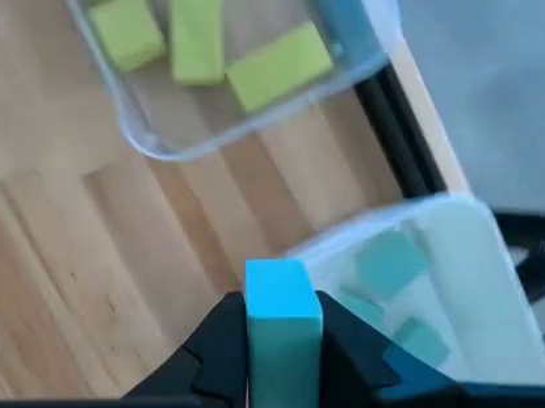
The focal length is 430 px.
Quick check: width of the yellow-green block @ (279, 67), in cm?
3.1 cm
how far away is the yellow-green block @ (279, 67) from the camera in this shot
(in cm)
25.6 cm
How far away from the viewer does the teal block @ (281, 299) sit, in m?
0.088 m
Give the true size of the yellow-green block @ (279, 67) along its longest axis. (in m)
0.061 m
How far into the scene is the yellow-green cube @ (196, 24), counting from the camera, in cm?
24.9 cm
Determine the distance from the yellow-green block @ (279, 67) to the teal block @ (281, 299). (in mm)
204 mm
